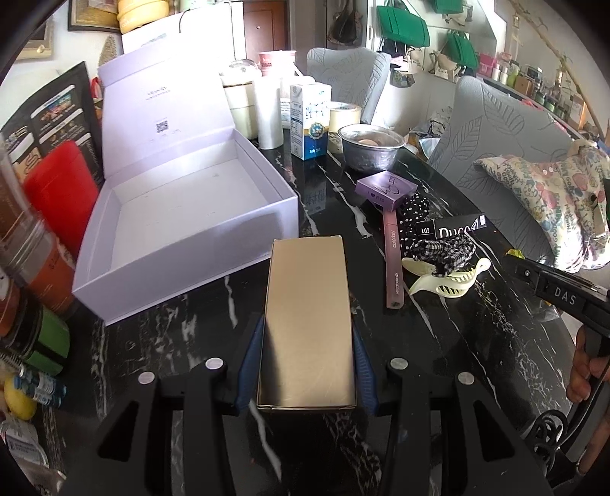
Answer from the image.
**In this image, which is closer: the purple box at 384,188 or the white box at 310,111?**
Looks like the purple box.

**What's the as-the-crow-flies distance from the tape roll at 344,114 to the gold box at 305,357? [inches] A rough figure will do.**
Approximately 18 inches.

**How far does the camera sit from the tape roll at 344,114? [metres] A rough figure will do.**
It's about 0.40 metres away.

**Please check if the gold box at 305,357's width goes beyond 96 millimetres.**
Nope.

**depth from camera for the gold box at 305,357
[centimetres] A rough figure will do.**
Looks like 10 centimetres.

